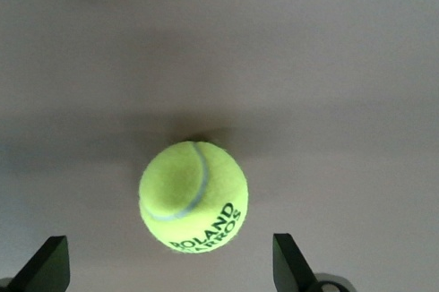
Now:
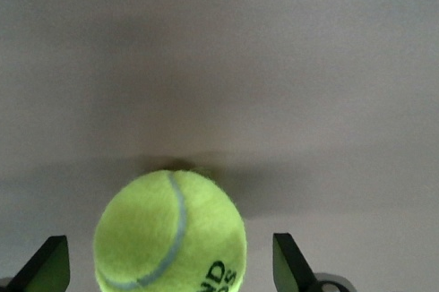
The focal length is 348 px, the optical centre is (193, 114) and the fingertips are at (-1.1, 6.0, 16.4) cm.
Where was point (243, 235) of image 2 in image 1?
[245, 187]
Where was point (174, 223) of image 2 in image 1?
[199, 176]
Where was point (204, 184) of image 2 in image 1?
[219, 151]
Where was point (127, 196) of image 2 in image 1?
[165, 158]
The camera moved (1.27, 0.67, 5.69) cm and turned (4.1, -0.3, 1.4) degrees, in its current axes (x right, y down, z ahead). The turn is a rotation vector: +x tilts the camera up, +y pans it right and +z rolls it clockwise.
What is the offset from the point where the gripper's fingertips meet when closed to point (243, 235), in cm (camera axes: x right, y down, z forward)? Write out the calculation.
Same point in image 1: (245, 187)
Lens distortion: small
With the camera's turn undone = (245, 187) rotated by (-4.1, 0.3, -1.4) degrees = (250, 212)
Shift in y = 212 - 235 = -23 px
Pixels from centre = 212 - 114 = 98 px
Depth = (focal length * move down - pixels from centre * move ahead) / shift = (348 * 0.67 - 98 * 5.69) / (-23) = (233.16 - 557.62) / (-23) = -324.46 / (-23) = 14.1 cm
Right of the camera = (x - centre x) * depth / focal length = (243 - 193) * 14.1 / 348 = 2.0 cm
Down from the camera = (y - centre y) * depth / focal length = (235 - 114) * 14.1 / 348 = 4.9 cm
Offset = (right, down, depth) - fingertips = (2.0, 4.9, 14.1) - (-1.1, 6.0, 16.4) = (3.1, -1.1, -2.3) cm
Would closing now pinch that exact spot? maybe
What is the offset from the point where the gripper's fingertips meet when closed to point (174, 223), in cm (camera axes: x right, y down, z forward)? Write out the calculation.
Same point in image 1: (199, 176)
Lens distortion: small
With the camera's turn undone = (199, 176) rotated by (-4.1, 0.3, -1.4) degrees = (203, 202)
Shift in x = 203 - 174 = 29 px
Pixels from centre = 203 - 193 = 10 px
Depth = (focal length * move right - pixels from centre * move ahead) / shift = (348 * 1.27 - 10 * 5.69) / 29 = (441.96 - 56.9) / 29 = 385.06 / 29 = 13.3 cm
Right of the camera = (x - centre x) * depth / focal length = (174 - 193) * 13.3 / 348 = -0.7 cm
Down from the camera = (y - centre y) * depth / focal length = (223 - 114) * 13.3 / 348 = 4.2 cm
Offset = (right, down, depth) - fingertips = (-0.7, 4.2, 13.3) - (-1.1, 6.0, 16.4) = (0.4, -1.8, -3.1) cm
Would closing now pinch that exact spot? no
